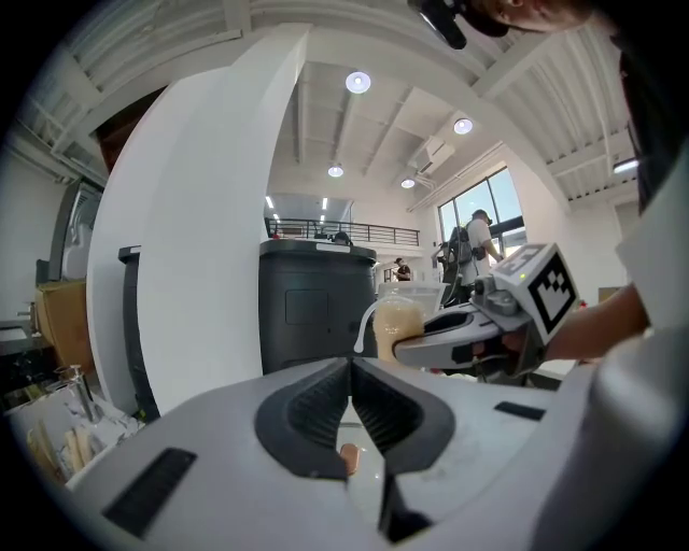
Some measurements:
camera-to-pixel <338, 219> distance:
6.1 metres
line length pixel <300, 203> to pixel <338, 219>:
1.6 metres
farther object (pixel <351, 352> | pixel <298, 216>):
Pixel <298, 216>
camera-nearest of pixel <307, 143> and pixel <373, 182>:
Pixel <307, 143>
